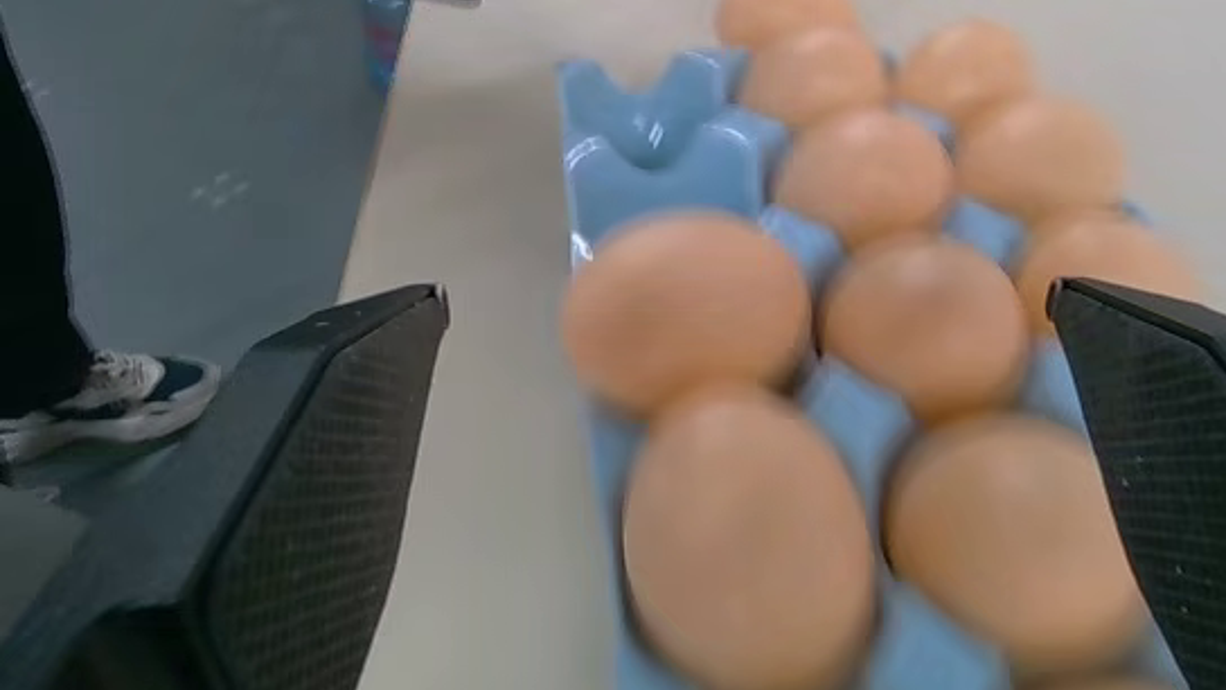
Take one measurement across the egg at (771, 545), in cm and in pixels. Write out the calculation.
Physical size ~ 4.0 cm
Edge pixels: (625, 570), (867, 529)
Size in the image = sqrt((867 - 625)**2 + (570 - 529)**2) = 245 px
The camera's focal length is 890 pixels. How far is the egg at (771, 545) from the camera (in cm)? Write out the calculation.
Depth = focal length * physical size / size in the image = 890 * 4.0 / 245 = 14.5 cm
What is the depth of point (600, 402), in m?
0.17
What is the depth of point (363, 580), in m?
0.08
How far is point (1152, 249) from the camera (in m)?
0.19
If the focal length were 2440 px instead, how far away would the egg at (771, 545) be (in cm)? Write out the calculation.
Depth = focal length * physical size / size in the image = 2440 * 4.0 / 245 = 39.8 cm
